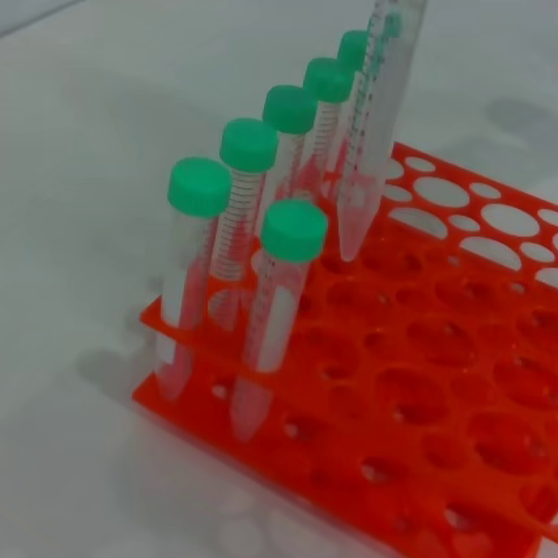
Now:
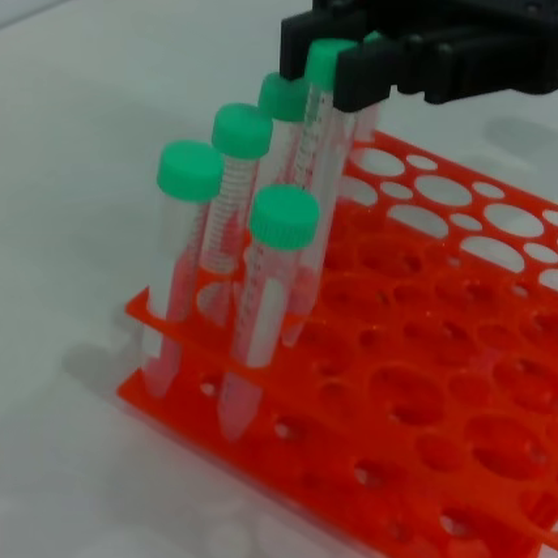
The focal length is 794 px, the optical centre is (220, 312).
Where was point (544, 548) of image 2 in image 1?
[544, 540]
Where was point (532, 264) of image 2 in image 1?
[528, 263]
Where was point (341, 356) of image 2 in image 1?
[347, 358]
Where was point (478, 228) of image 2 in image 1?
[476, 228]
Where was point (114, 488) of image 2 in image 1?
[131, 488]
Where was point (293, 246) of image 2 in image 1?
[301, 257]
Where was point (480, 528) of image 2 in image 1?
[482, 521]
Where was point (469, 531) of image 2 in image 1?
[473, 524]
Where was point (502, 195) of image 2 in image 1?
[499, 195]
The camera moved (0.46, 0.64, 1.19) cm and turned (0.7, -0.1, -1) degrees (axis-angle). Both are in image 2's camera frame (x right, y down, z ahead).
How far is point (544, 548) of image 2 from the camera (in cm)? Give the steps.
In image 1: (544, 540)
Lens distortion: small
Corrected for the turn = (544, 540) rotated by (-0.7, 0.1, 1) degrees = (543, 556)
Shift in y = 556 - 548 = 8 px, too small to triangulate
Estimated depth ~ 30.5 cm
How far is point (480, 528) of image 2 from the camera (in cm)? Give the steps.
In image 1: (482, 521)
Lens distortion: small
Corrected for the turn = (482, 521) rotated by (-0.7, 0.1, 1) degrees = (481, 536)
Shift in y = 536 - 528 = 8 px, too small to triangulate
Estimated depth ~ 29.2 cm
